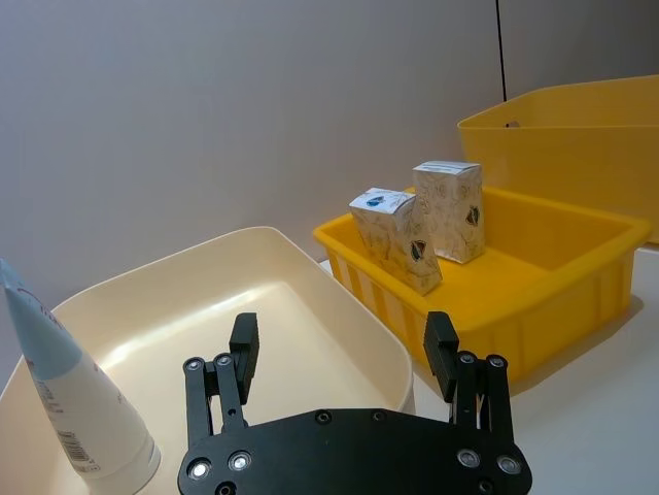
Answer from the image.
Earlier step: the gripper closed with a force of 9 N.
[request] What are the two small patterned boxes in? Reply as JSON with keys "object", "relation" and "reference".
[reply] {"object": "two small patterned boxes", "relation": "in", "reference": "shallow yellow bin"}
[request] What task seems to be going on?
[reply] The gripper seems to be sorting or moving packaged items between bins.
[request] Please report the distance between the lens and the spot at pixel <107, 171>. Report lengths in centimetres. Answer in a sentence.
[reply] The z-distance from the camera to the spot at pixel <107, 171> is 40.5 cm.
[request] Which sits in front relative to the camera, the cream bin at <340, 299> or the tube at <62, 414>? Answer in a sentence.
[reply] Of the cream bin at <340, 299> and the tube at <62, 414>, the camera is closer to the tube.
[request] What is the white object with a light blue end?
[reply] It is a squeeze tube, like those used for cream or lotion.
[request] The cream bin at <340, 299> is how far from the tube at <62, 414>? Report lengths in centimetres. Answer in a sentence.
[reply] As the crow flies, the tube at <62, 414> to the cream bin at <340, 299> is 18.8 cm.
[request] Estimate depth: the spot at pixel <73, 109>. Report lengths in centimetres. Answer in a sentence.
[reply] The distance from the camera to the spot at pixel <73, 109> comes out to 37.7 cm.
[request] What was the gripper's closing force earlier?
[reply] The gripper closed with a force of 9 N.
